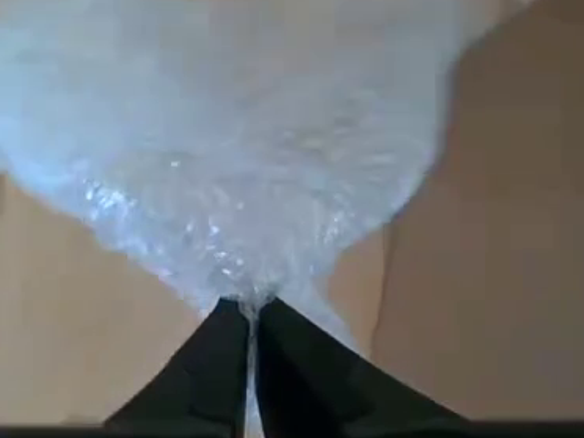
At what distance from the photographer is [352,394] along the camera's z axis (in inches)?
2.54

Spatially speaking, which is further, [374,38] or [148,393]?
[374,38]

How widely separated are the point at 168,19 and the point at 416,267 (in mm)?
239

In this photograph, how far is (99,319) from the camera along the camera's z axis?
1.021 feet

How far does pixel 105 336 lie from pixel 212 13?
23.6 cm

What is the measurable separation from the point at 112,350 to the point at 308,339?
26.7 cm

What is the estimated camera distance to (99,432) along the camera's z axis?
1.27 inches

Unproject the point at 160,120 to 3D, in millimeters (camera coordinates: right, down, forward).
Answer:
(-82, -62, 312)

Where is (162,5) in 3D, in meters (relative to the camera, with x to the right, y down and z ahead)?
(-0.091, -0.150, 0.352)

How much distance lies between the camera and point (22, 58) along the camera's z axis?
0.312m

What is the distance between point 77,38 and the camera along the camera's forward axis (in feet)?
1.068

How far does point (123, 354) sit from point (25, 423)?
0.236 ft

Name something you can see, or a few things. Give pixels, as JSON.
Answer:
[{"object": "bubble wrap", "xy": [176, 153]}]

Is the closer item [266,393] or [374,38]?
[266,393]

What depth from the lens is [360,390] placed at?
0.066 m

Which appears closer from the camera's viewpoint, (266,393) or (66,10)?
(266,393)

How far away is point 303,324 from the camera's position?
8.7 cm

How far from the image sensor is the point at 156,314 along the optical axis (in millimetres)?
324
